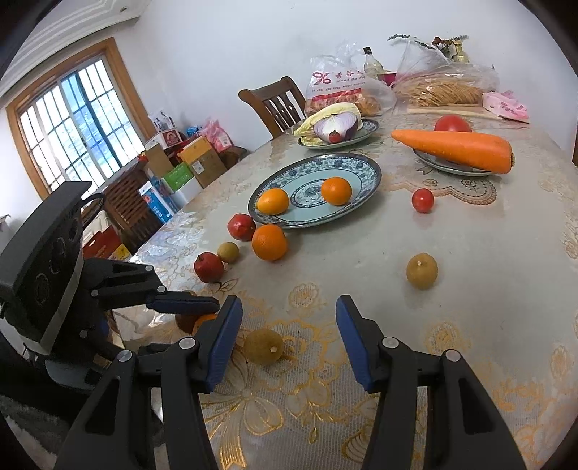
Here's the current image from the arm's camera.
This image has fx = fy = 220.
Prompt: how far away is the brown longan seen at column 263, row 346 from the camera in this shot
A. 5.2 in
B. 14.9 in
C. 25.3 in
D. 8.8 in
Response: A

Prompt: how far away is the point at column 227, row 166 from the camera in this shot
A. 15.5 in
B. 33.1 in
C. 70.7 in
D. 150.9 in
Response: C

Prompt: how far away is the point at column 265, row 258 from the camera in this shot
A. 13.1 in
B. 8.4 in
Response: B

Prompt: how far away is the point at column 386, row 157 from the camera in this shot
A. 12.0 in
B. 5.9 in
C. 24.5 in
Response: A

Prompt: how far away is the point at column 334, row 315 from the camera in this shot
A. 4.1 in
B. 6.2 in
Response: B

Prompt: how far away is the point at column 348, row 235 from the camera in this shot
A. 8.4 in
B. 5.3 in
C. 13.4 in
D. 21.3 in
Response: A

